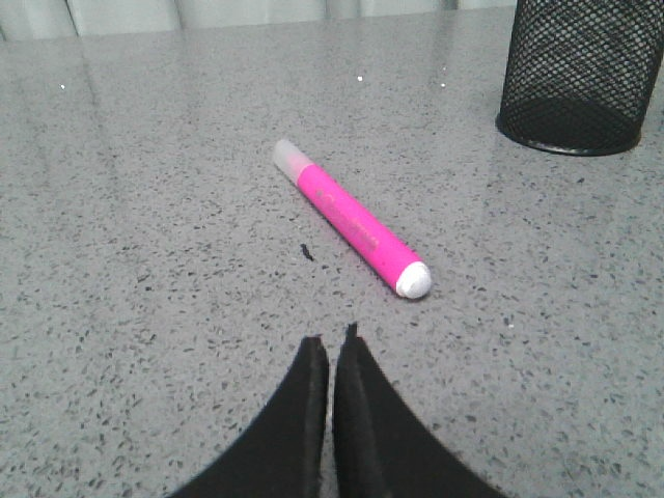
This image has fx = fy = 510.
The surface at (275, 241) is at a depth of 232 mm.
The nearer to the camera, of the surface at (571, 446) and the surface at (355, 157), is the surface at (571, 446).
From where the picture was taken, the surface at (600, 45) is about 262 mm away.
From the lens, the surface at (375, 367) is about 96 mm away.
The estimated distance from the surface at (571, 446) to the surface at (275, 241) is 138 mm.
The surface at (380, 230) sits 210 mm from the camera.
The surface at (527, 305) is at a depth of 192 mm.
In the real scene, the surface at (355, 157) and the surface at (380, 230) are separated by 97 mm, point to point.
